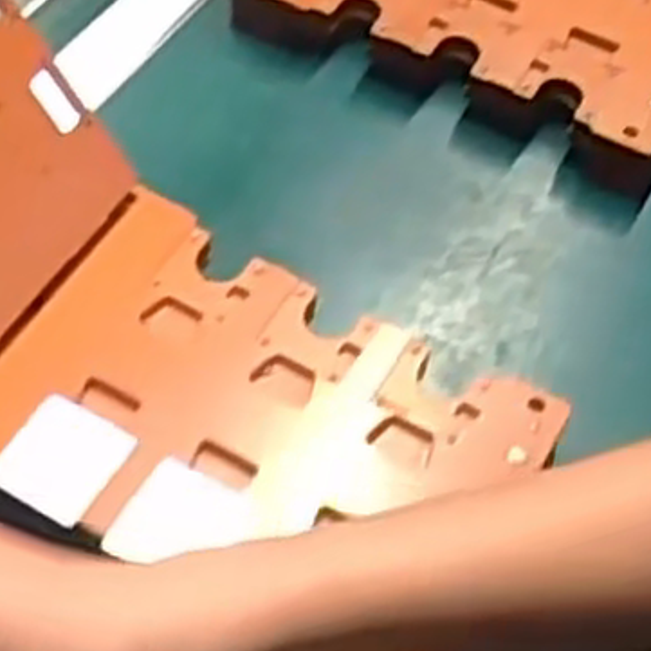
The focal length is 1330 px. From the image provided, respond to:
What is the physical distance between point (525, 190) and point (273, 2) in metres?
0.171

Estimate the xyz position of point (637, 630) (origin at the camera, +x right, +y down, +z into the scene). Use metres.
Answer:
(0.104, 0.102, 0.450)

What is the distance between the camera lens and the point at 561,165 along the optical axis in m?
0.712

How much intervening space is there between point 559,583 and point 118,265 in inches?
10.66

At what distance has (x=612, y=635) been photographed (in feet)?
1.478

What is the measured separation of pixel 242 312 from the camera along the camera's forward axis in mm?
616

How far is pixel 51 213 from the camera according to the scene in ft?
1.977

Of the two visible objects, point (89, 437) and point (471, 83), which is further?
point (471, 83)

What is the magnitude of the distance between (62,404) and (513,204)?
0.264 meters

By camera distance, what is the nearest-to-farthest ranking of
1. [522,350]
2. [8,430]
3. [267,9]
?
[8,430] < [522,350] < [267,9]

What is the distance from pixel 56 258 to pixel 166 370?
7.2cm

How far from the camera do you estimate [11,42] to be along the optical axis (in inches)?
23.14

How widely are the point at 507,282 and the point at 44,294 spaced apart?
0.230 m

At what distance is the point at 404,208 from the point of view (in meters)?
0.698

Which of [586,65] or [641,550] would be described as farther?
[586,65]

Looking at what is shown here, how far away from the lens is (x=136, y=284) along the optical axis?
61.3 centimetres

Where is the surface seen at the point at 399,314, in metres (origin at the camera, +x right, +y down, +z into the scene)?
(0.037, -0.005, 0.666)

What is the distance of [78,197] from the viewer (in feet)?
2.005

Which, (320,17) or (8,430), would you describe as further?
(320,17)

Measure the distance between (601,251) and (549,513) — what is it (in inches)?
10.69

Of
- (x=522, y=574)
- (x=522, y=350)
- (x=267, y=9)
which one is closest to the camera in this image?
(x=522, y=574)

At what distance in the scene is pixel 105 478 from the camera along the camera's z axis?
22.08 inches

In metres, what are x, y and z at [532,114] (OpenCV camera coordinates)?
(0.110, -0.112, 0.715)
